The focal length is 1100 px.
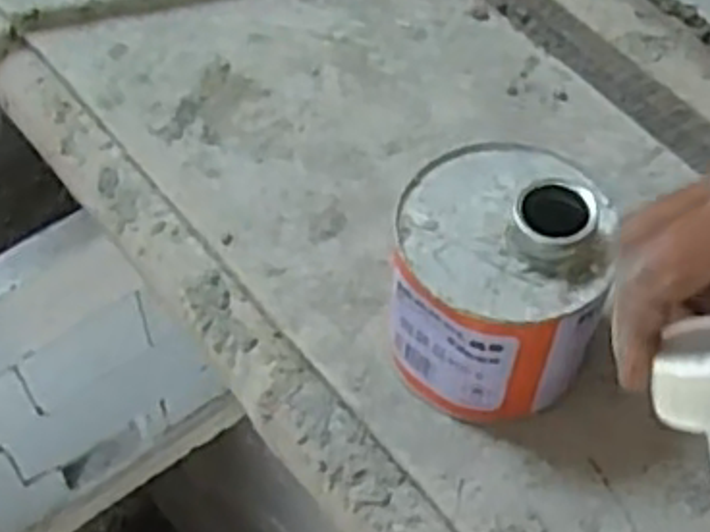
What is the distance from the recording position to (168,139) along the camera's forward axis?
642 mm

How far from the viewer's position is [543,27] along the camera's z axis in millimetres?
739

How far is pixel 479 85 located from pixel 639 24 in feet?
0.38

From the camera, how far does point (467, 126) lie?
2.112ft

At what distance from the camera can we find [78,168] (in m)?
0.65

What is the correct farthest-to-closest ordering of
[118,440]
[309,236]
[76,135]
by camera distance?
[118,440]
[76,135]
[309,236]

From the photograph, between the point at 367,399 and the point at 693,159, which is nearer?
the point at 367,399

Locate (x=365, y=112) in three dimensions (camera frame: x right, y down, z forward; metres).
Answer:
(0.006, -0.091, 0.651)

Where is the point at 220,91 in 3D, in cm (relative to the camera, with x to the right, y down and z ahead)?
(-8.0, -10.5, 65.6)

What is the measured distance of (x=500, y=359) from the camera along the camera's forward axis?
47.9cm

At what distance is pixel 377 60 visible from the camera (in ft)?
2.23

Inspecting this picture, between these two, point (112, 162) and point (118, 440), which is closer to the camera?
point (112, 162)

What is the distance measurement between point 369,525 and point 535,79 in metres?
0.30

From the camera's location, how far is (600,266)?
0.47 m

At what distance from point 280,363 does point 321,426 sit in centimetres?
4.1

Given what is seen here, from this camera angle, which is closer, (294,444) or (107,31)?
(294,444)

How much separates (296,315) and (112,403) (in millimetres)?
1836

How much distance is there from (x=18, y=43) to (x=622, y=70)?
1.263 feet

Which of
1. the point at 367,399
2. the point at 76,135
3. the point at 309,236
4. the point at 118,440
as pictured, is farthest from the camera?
the point at 118,440

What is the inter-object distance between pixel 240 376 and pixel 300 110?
0.18 meters

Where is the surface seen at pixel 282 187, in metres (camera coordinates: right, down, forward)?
(-0.041, -0.044, 0.619)

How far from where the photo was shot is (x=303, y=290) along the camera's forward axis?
0.57m

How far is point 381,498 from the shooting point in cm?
51.5
